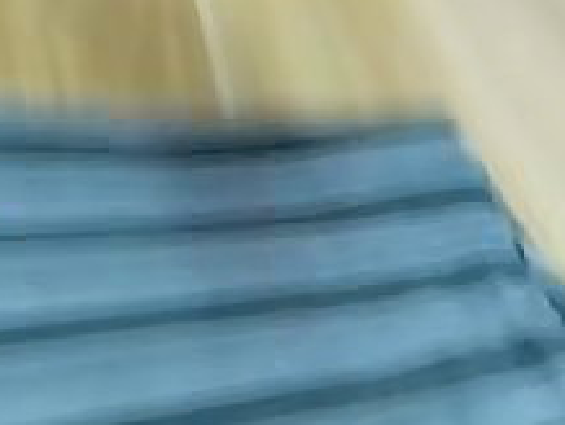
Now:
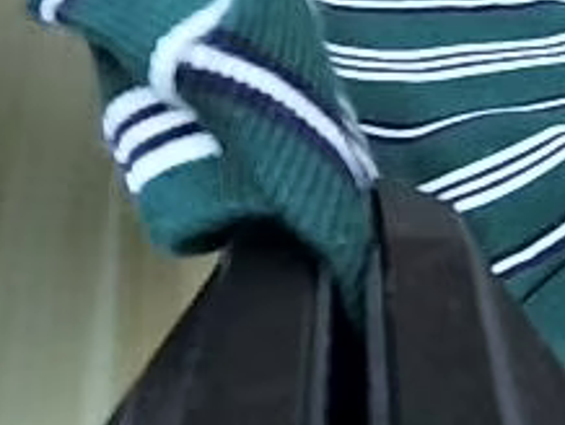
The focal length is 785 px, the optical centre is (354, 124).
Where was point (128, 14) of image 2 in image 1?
moved
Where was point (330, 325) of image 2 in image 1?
on the gripper
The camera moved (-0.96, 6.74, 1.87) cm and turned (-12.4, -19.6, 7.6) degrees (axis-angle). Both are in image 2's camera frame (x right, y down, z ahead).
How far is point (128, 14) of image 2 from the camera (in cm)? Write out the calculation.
In image 1: it moved, so can't triangulate
Estimated depth ~ 8.3 cm
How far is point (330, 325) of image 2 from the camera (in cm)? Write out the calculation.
In image 1: it moves with the camera, so can't triangulate
Estimated depth ~ 6.8 cm
